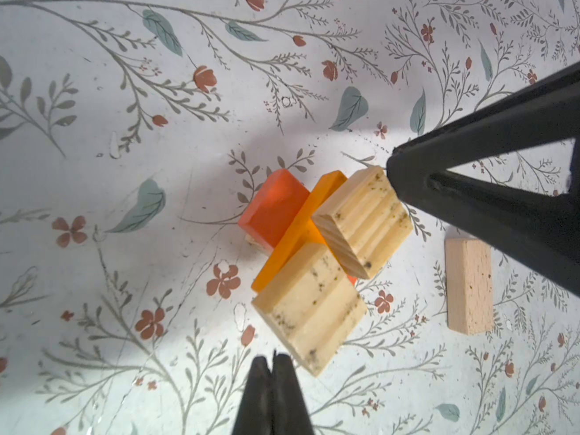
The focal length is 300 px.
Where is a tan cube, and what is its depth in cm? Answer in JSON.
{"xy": [362, 221], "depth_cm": 11.0}
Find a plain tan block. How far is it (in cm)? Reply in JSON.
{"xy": [468, 274], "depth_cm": 20.1}
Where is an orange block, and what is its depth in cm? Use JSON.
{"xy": [265, 221], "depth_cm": 12.6}
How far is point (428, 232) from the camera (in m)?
0.208
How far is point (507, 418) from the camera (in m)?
0.233
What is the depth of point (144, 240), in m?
0.134
